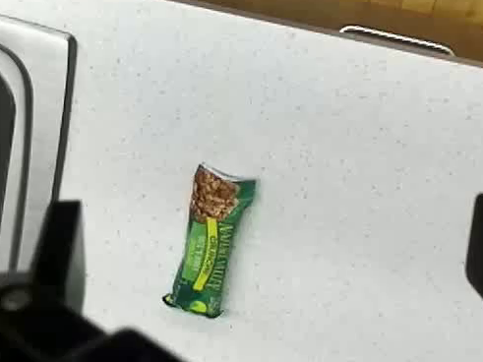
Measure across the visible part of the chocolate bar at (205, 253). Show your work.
Actual size ≈ 12.4 cm
Edge pixels: (189, 312), (227, 175)
Size in pixels = √((227 - 189)² + (312 - 175)²) = 142 px
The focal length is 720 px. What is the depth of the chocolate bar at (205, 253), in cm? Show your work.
Depth = focal length · actual size / size in pixels = 720 · 12.4 / 142 = 62.9 cm
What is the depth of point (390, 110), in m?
0.551
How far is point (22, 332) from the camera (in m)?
0.105
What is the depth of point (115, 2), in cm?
57.2
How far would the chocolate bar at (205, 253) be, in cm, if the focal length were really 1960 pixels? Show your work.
Depth = focal length · actual size / size in pixels = 1960 · 12.4 / 142 = 171.2 cm
